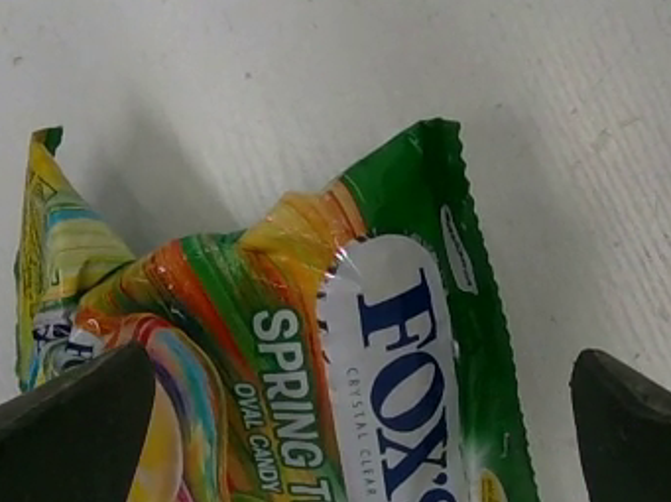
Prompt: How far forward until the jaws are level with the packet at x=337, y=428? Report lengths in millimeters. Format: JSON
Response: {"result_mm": 8}

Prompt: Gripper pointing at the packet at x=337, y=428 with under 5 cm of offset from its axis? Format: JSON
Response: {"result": true}

